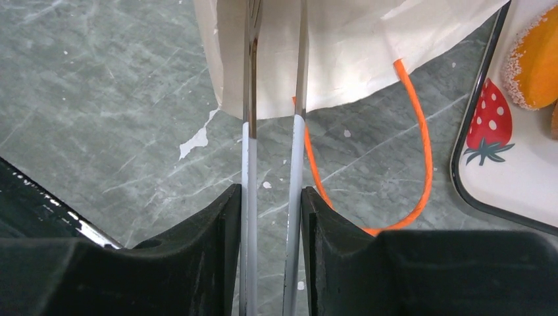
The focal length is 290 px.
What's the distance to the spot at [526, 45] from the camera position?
about 25.3 cm
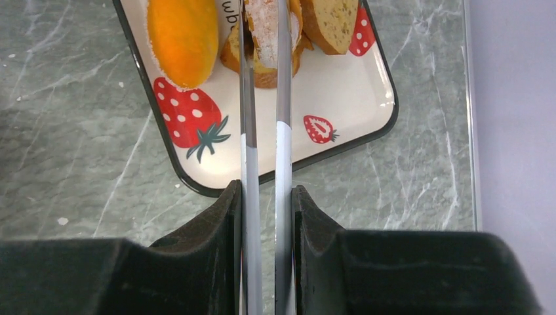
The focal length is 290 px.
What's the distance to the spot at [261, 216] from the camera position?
about 29.9 cm
